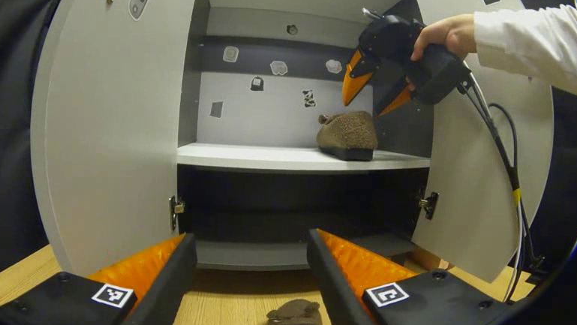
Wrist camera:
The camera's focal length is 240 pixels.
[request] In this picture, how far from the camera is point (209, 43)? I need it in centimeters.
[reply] 57.4 centimeters
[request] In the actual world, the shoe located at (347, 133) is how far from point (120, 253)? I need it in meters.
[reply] 0.390 meters
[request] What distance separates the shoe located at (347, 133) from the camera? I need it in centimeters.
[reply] 41.5 centimeters
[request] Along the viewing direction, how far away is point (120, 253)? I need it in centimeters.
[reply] 17.9 centimeters
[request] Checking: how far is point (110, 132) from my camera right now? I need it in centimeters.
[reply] 15.9 centimeters
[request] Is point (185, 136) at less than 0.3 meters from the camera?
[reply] no
